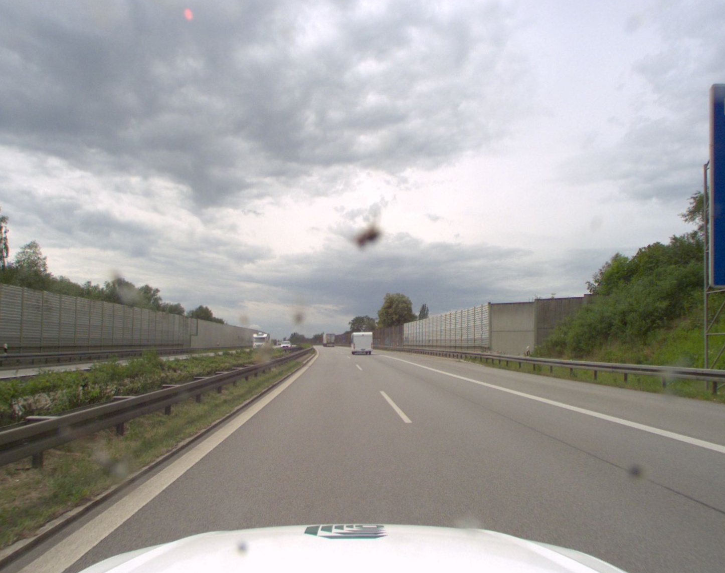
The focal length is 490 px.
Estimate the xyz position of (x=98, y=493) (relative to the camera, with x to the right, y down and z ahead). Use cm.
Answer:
(-264, 203, 451)

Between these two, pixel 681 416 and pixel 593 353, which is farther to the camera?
pixel 593 353

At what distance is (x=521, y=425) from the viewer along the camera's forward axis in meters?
8.80

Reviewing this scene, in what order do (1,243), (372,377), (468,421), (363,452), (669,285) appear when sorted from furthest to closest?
1. (1,243)
2. (669,285)
3. (372,377)
4. (468,421)
5. (363,452)

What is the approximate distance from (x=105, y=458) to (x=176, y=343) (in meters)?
53.7

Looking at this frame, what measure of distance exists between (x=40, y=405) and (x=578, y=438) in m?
7.57

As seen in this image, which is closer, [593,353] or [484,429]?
[484,429]

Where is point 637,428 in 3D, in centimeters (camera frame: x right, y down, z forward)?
(470, 244, 840)

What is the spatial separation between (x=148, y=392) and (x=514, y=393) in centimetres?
1037

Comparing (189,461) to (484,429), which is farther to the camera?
(484,429)

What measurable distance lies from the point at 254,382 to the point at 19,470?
36.9 feet

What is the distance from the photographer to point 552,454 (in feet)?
21.0

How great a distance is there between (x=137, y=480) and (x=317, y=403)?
7.16 metres

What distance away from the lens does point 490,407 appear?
1128cm

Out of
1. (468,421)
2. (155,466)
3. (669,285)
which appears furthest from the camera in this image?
(669,285)

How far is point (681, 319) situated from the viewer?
2363cm

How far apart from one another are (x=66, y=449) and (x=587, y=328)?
27307 mm

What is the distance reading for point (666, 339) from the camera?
2232 centimetres

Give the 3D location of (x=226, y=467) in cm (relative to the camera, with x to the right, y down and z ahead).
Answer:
(-170, 222, 575)

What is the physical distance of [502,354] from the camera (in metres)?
28.8

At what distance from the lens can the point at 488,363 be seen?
3170cm

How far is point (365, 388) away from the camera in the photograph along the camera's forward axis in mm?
16366

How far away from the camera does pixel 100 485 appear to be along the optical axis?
182 inches
